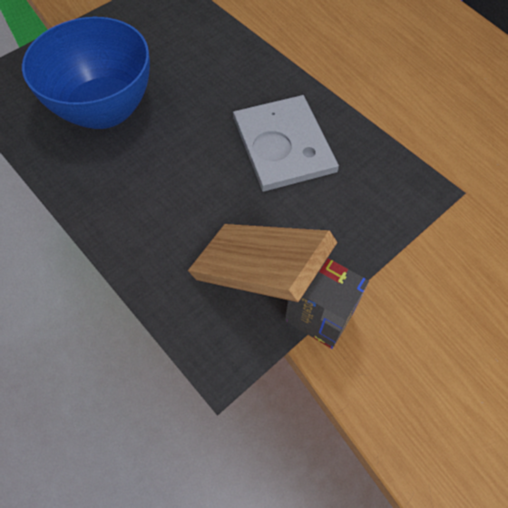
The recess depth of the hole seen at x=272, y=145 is 5 mm.
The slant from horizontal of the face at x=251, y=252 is 39 deg.
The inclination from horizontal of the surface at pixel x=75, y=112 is 80 deg.
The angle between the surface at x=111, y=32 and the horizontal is 79 deg.
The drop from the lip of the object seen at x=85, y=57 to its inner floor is 68 mm.
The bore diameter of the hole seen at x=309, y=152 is 16 mm.
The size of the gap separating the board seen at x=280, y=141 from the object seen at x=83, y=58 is 109 mm.
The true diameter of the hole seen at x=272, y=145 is 47 mm.
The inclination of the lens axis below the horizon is 62 deg.
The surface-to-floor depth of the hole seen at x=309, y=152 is 8 mm.
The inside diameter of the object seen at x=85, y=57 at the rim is 141 mm.
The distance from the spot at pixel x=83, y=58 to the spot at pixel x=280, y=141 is 281 mm.
